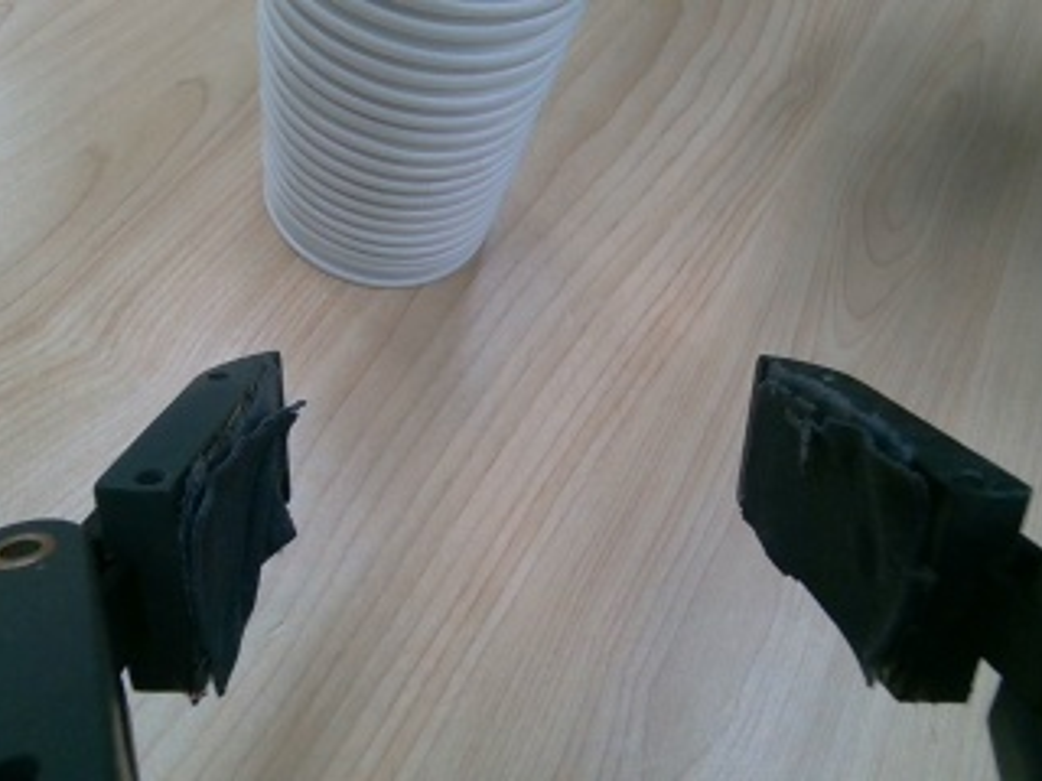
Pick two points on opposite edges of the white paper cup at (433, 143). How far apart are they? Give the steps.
Real span ≈ 6.7 cm
Endpoints: (265, 143), (525, 143)
Span in the image = 525 − 265 = 260 px
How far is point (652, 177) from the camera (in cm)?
25.2
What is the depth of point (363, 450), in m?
0.188
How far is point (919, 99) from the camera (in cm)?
30.8
